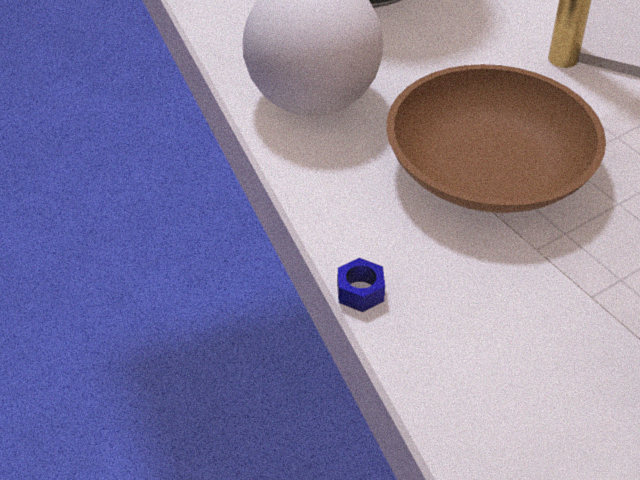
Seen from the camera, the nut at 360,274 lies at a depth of 383 mm.
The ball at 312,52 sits 410 mm from the camera.
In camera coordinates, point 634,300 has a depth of 379 mm.
